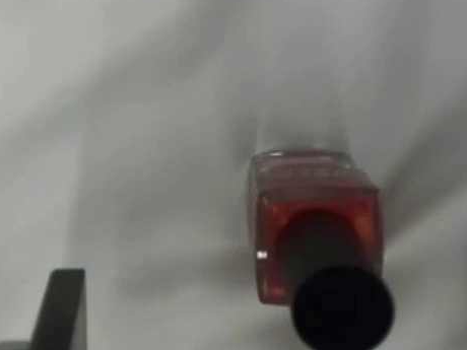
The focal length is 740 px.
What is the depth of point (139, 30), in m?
0.197
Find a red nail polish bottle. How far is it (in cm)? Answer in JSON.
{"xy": [317, 215], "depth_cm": 15.6}
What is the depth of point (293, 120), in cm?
19.8
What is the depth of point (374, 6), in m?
0.189
